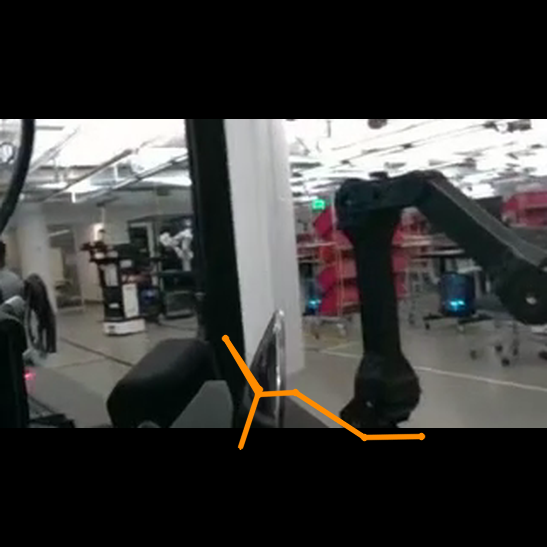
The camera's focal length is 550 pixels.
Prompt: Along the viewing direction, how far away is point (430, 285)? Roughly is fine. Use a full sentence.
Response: The distance between the lens and point (430, 285) is 6.1 m.

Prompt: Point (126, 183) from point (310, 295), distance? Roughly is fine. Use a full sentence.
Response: Measured in 3D, the distance from point (126, 183) to point (310, 295) is 2.1 m.

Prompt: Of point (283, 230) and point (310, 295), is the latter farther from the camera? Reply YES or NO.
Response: YES.

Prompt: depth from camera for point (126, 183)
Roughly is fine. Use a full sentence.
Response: Point (126, 183) lies at roughly 5.3 m from the camera.

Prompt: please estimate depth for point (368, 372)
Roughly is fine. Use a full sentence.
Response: The scene depth at point (368, 372) is 0.8 m.

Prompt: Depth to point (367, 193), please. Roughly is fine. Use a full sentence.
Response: The distance from the camera to point (367, 193) is 0.8 m.

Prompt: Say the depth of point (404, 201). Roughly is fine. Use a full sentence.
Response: The distance from the camera to point (404, 201) is 0.8 m.

